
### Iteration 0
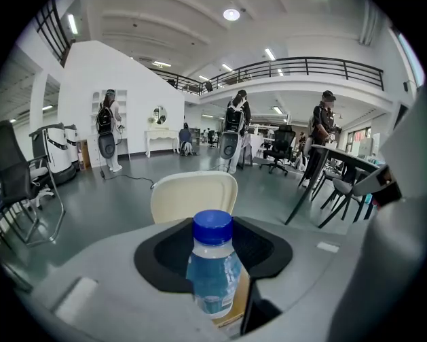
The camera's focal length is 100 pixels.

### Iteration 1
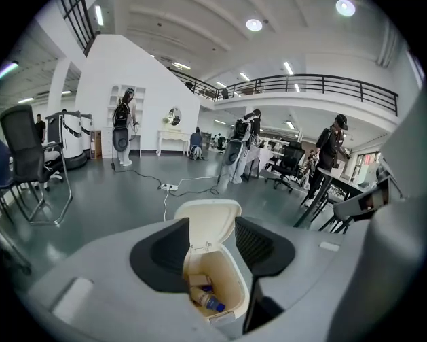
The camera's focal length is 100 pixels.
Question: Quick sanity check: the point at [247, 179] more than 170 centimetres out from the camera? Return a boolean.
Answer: True

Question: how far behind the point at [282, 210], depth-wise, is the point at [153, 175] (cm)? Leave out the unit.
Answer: 29

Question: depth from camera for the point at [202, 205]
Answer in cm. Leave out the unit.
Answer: 23

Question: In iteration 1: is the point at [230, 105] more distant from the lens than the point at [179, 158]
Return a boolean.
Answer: True

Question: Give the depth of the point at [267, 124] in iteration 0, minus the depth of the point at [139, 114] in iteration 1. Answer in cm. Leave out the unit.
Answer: 514

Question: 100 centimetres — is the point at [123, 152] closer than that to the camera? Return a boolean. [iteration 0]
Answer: False

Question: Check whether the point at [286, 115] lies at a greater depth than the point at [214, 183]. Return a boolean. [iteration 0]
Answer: True

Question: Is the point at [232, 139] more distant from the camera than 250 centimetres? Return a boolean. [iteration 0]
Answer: False

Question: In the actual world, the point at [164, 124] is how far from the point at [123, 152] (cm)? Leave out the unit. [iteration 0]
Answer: 155

